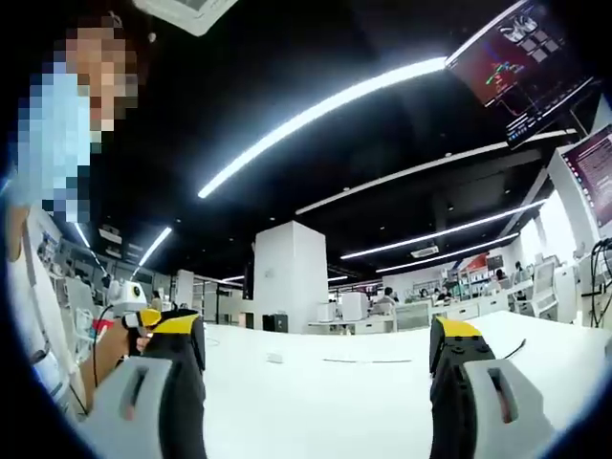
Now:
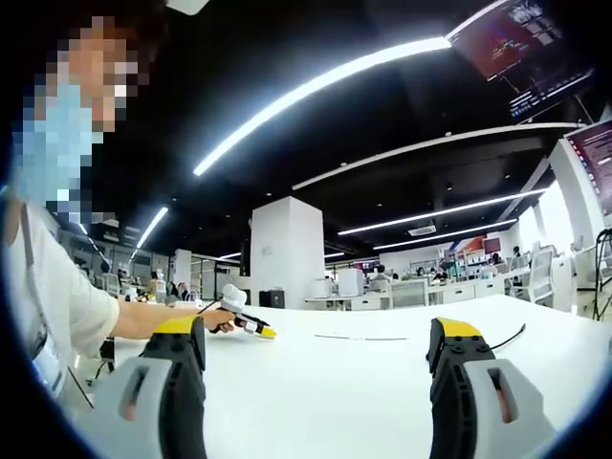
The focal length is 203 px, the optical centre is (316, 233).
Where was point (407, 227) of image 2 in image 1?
[410, 248]
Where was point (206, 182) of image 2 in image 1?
[210, 205]
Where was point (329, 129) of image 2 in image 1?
[332, 154]
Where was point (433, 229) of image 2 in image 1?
[436, 249]
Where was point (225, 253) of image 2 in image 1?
[228, 276]
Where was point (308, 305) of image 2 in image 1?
[311, 329]
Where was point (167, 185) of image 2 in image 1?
[171, 205]
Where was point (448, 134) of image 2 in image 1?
[448, 154]
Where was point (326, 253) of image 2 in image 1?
[329, 277]
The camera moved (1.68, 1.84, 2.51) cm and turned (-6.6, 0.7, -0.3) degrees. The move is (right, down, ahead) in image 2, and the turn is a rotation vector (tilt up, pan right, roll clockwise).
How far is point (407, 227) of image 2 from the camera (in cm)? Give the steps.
Match in image 1: (410, 248)
Lens distortion: too large to triangulate
Depth by eye ≈ 536.8 cm
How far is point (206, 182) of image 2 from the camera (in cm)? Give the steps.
Match in image 1: (210, 205)
Lens distortion: too large to triangulate
Depth by eye ≈ 321.9 cm
